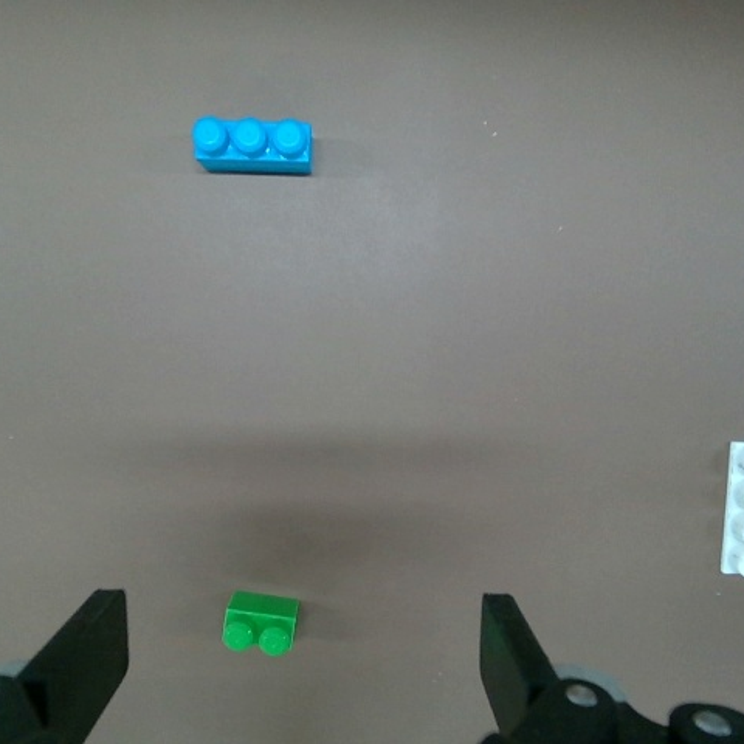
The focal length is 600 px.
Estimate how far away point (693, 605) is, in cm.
57.3
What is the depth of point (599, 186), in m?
0.527
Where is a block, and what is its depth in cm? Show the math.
Pixel: (248, 146)
Edge pixels: (194, 143), (311, 148)
Size in the image = sqrt((311 - 194)**2 + (148 - 143)**2) = 117 px
Physical size ~ 9.3 cm
Depth = focal length * physical size / size in the image = 600 * 9.3 / 117 = 47.7 cm
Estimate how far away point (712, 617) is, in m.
0.574
